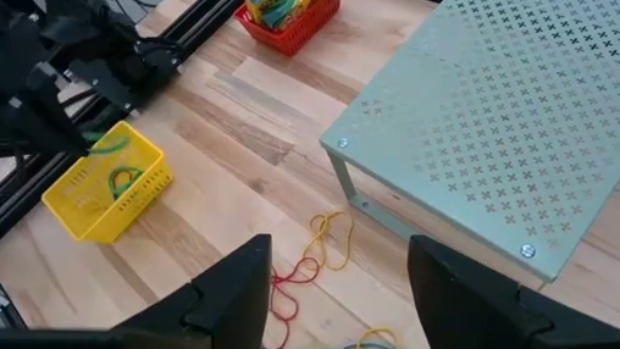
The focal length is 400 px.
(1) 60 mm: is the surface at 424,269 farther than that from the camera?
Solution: yes
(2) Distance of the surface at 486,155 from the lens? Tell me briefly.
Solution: Close to 322 mm.
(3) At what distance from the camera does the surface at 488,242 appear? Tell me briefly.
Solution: The surface at 488,242 sits about 290 mm away.
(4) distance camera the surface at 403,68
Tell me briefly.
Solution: That's 387 mm.
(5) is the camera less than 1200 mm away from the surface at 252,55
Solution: yes
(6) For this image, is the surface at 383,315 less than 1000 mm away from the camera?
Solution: yes
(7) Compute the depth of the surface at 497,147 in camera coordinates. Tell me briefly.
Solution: Maybe 323 mm.
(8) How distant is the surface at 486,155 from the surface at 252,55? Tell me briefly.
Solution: That's roughly 446 mm.
